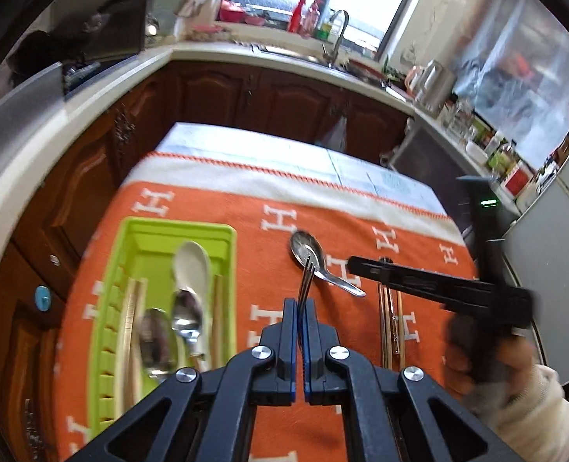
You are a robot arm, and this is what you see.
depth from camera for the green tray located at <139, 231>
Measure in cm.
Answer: The depth is 22 centimeters.
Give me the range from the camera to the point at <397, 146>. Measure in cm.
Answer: Maybe 106 centimeters.
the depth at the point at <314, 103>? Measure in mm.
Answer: That's 890 millimeters.
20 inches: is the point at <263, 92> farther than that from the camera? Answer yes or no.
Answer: yes
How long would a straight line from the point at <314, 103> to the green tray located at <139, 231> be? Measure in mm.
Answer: It comes to 898 millimeters.
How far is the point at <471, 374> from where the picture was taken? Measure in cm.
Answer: Looks like 12 centimeters.
